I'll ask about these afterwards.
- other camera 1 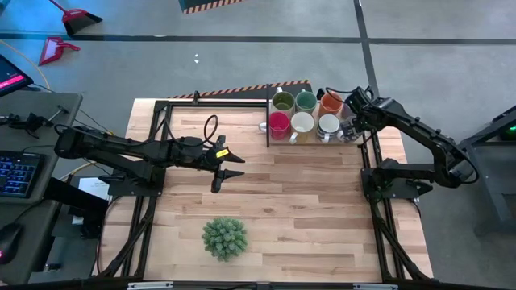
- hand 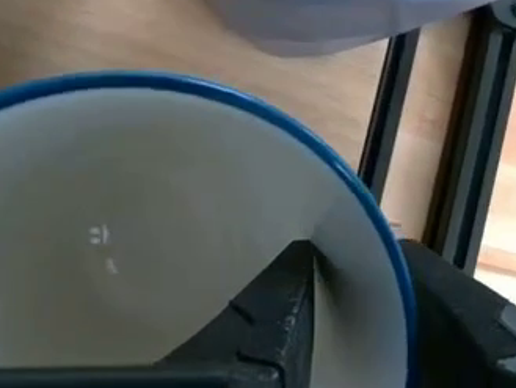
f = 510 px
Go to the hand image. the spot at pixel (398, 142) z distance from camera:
234 millimeters
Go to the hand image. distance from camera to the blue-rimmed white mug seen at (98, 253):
137 millimeters
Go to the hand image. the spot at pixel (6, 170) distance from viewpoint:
95 millimeters
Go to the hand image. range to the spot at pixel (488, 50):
225 millimeters
